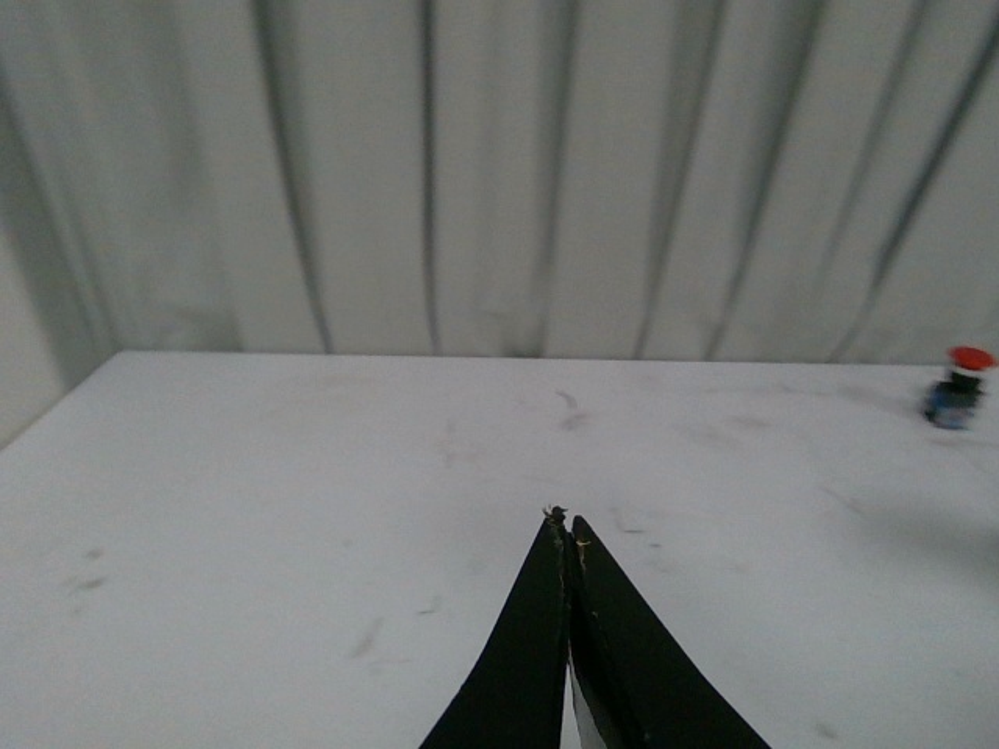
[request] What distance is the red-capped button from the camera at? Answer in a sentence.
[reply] In camera coordinates, the red-capped button has a depth of 58 centimeters.
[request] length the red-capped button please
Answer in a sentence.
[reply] The maximum extent of the red-capped button is roughly 8 centimeters.
